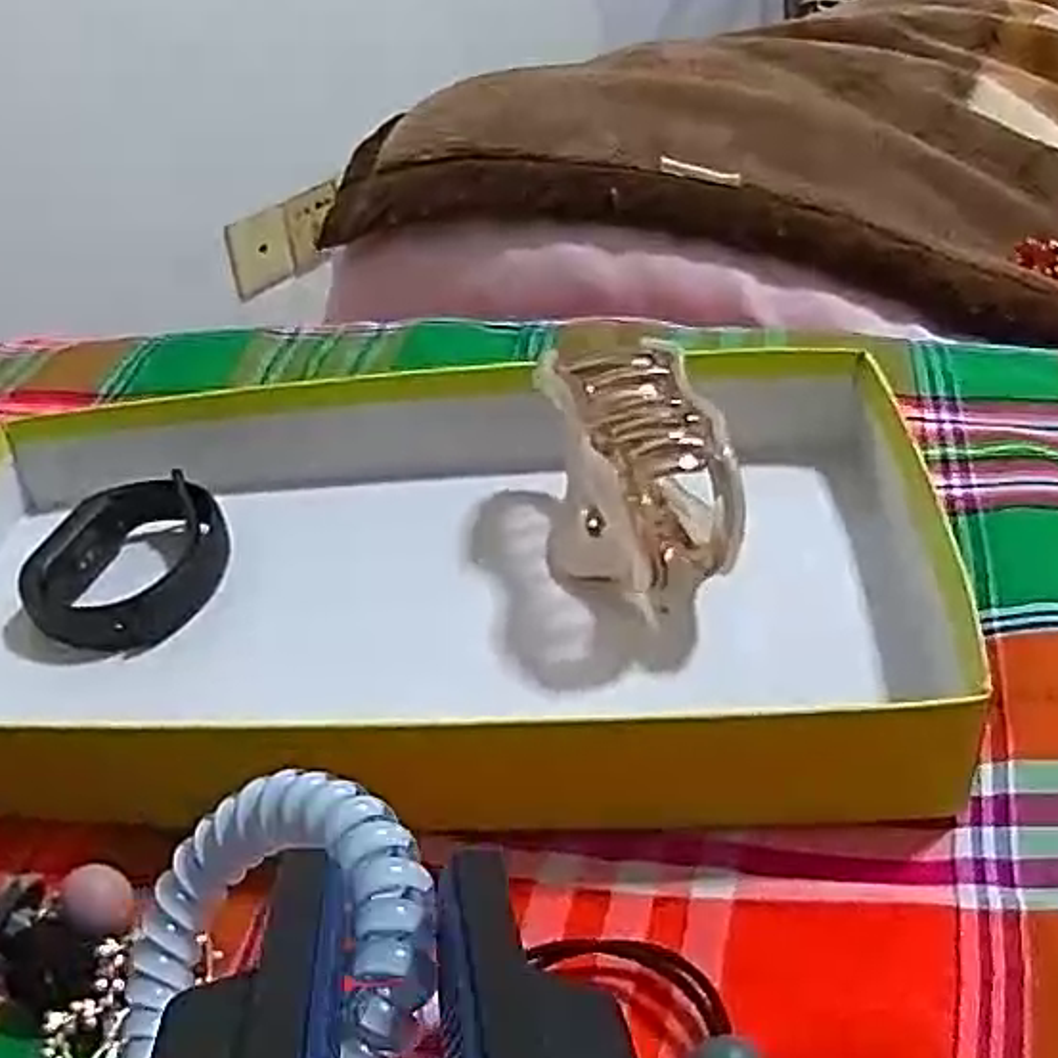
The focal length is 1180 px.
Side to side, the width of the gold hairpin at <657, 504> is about 3.8 cm.
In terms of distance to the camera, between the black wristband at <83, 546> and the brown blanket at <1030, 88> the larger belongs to the brown blanket.
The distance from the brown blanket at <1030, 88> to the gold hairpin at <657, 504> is 60.7 cm.
